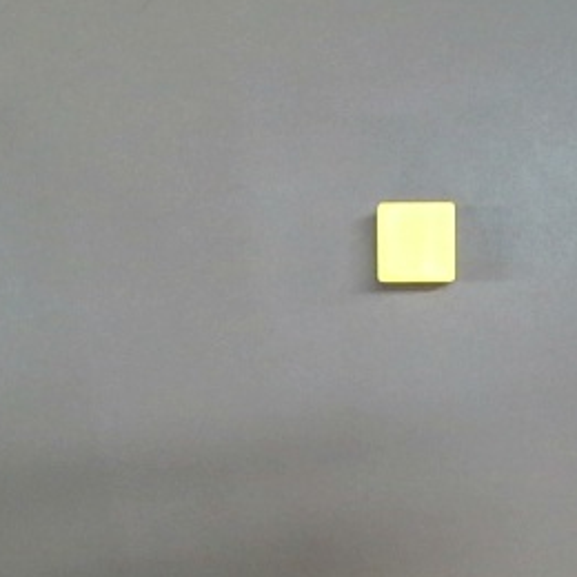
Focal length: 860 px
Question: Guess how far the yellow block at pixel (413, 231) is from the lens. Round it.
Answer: 56cm

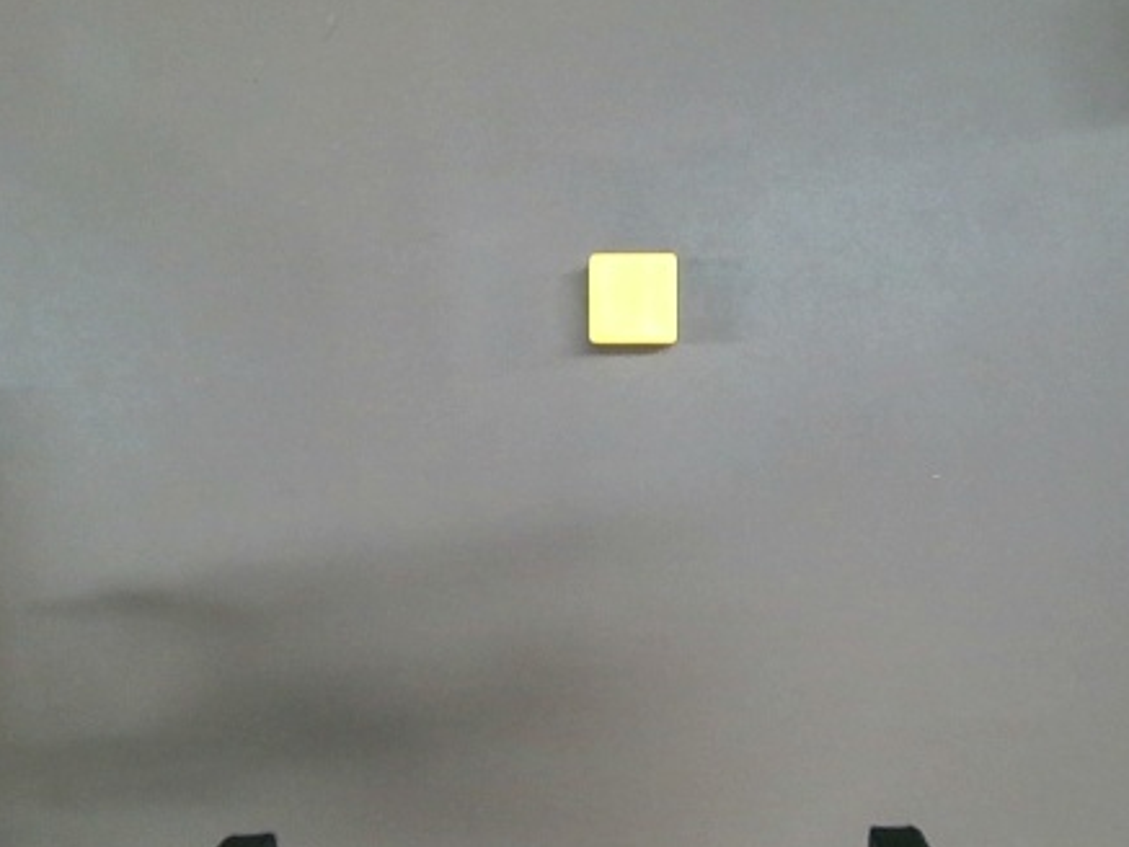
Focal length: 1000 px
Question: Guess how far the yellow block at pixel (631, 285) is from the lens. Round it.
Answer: 57cm

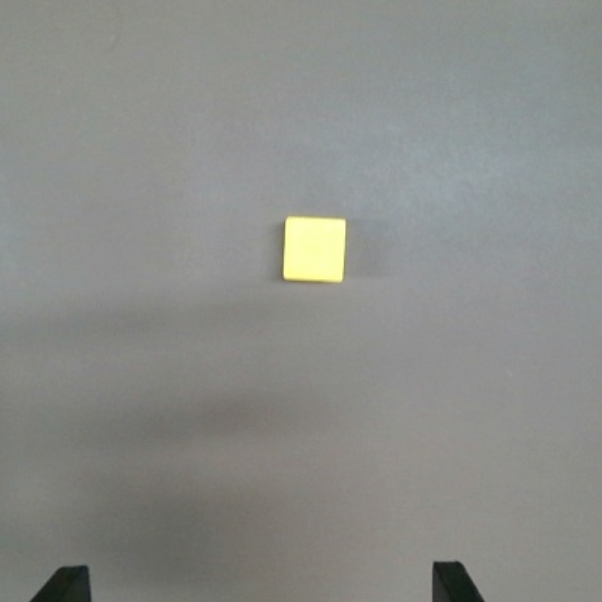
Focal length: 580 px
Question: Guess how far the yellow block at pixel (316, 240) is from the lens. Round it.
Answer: 48cm

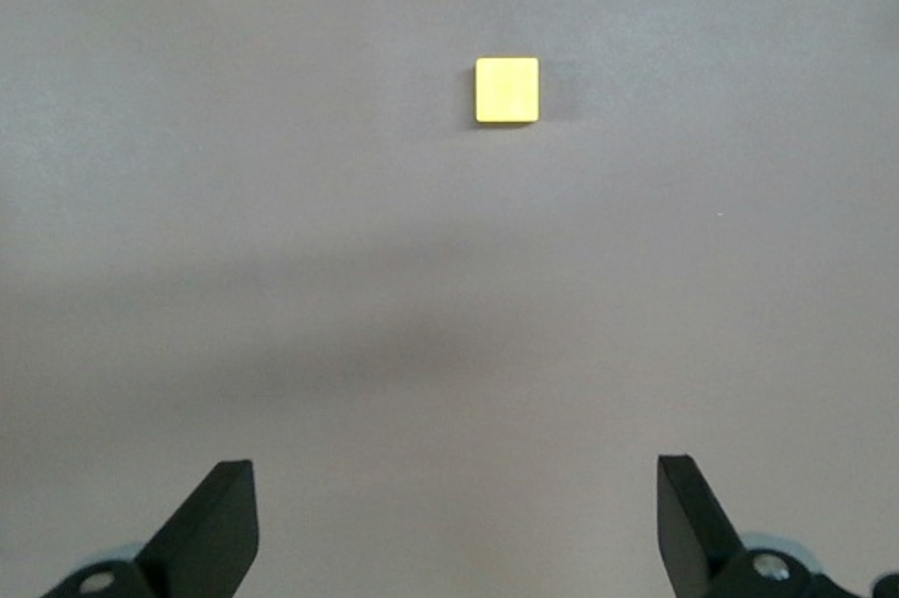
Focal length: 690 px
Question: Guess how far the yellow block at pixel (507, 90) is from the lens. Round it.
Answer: 56cm

